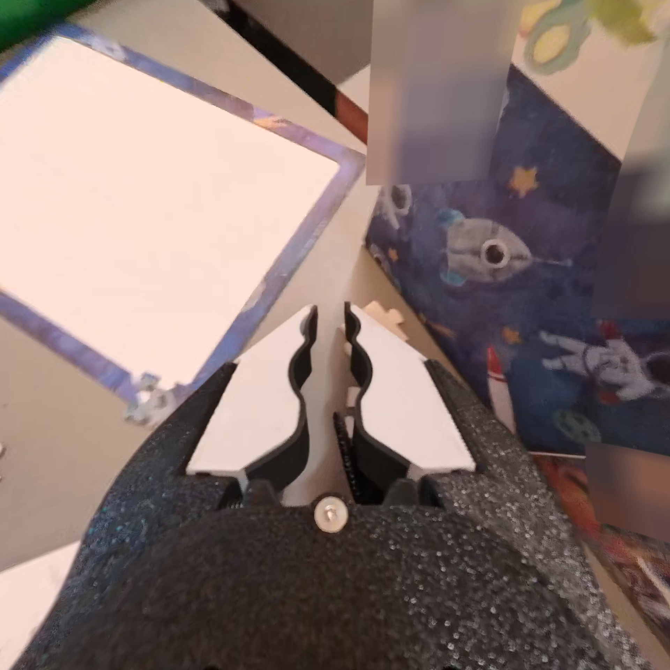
**Question:** Camera distance of point (208, 21)? (Unit: m)
**Answer:** About 0.235 m.

**Question:** How far off is point (554, 206) from whoever took this picture? (Unit: m)
**Answer:** About 0.081 m.

**Question:** which is deeper point (44, 246) or point (168, 41)
**Answer:** Point (168, 41).

**Question:** What's the additional depth of point (168, 24) compared with point (106, 455)? (Unit: m)
**Answer:** About 0.080 m.

**Question:** Estimate the camera's range to point (299, 7). (Unit: m)
**Answer:** About 0.236 m.

